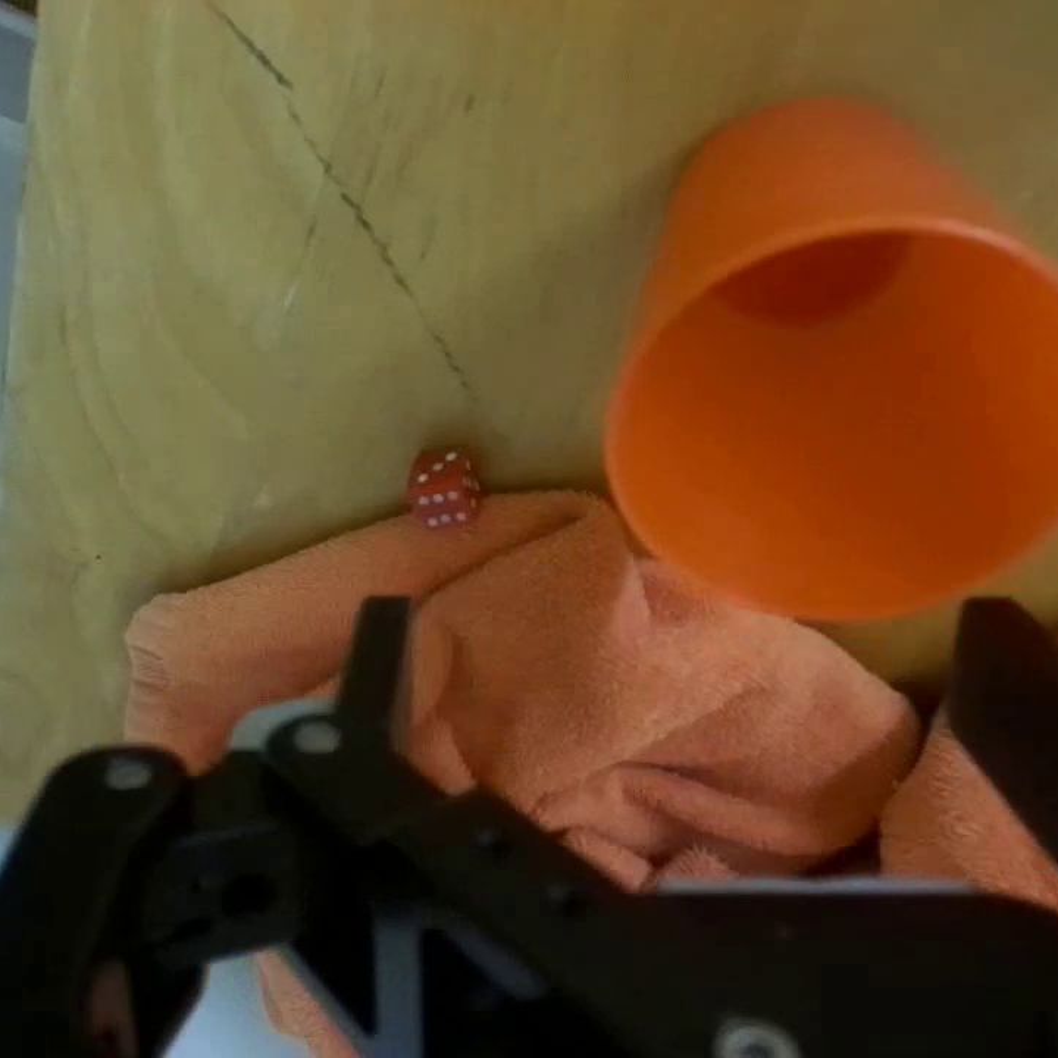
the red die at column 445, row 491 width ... 2.0 cm
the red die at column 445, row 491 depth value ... 27.8 cm
